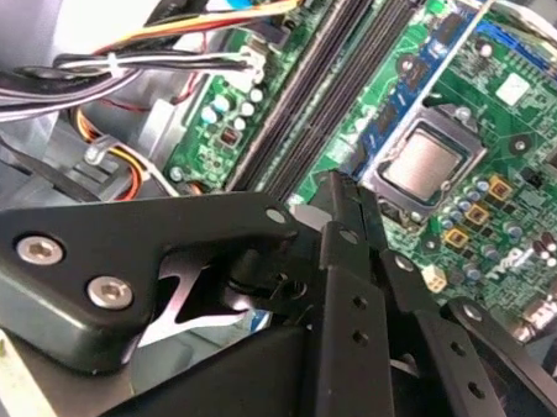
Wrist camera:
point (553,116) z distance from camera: 9.7 inches.
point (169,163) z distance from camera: 11.2 inches.
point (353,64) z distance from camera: 9.6 inches.
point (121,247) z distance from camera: 3.4 inches.
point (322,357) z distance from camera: 3.0 inches.
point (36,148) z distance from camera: 9.5 inches.
